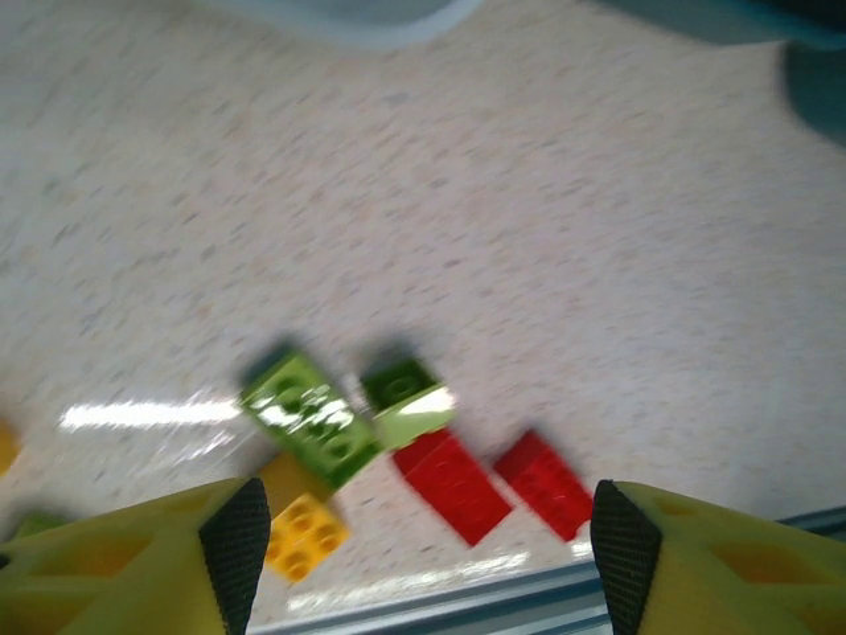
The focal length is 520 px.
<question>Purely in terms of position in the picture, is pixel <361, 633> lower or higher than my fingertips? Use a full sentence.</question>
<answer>Pixel <361, 633> is lower in the picture.</answer>
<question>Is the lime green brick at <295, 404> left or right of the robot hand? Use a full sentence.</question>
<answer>Aligning the TCP with the lime green brick at <295, 404> requires a shift to the left.</answer>
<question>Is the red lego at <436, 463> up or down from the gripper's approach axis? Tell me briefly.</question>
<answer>Shift down.</answer>
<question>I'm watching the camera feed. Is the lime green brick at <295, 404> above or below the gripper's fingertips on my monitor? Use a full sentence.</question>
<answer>In the image, the lime green brick at <295, 404> is above the gripper's fingertips.</answer>
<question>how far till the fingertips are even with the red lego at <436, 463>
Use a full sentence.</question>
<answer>Along the tool axis, the red lego at <436, 463> sits beyond the tool tip by 11.5 cm.</answer>
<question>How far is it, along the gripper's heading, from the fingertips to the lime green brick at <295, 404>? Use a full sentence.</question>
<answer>Looking down the gripper's axis, the fingertips are behind the lime green brick at <295, 404> by 10.9 cm.</answer>
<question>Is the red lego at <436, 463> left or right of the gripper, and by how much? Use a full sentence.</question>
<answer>Taken left-right from the claw, the red lego at <436, 463> is located 0.3 cm to the right.</answer>
